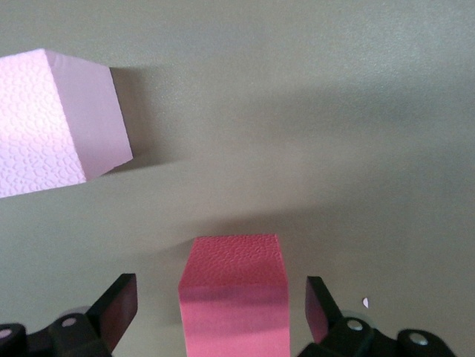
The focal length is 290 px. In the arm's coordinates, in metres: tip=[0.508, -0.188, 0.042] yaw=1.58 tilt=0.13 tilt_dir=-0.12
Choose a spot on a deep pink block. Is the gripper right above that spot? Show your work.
Deep pink block: pixel (234, 287)
Spot straight below the gripper: (221, 290)
Error right in the picture ≈ 0.008 m
Error up in the picture ≈ 0.013 m
Picture right, in the arm's axes = (cos(yaw), sin(yaw)) = (cos(1.58), sin(1.58)) = (-0.009, 1.000)
Picture up, in the arm's axes = (-sin(yaw), cos(yaw)) = (-1.000, -0.009)
Move = error right * picture right + error up * picture up = 0.008 * (-0.009, 1.000) + 0.013 * (-1.000, -0.009) = (-0.013, 0.008) m
Target = tip + move = (0.508, -0.188) + (-0.013, 0.008) = (0.495, -0.180) m
Distance to move = sqrt((-0.013)^2 + 0.008^2) = 0.015 m
Lined up (within 0.02 m)? 0.015 < 0.02, so yes
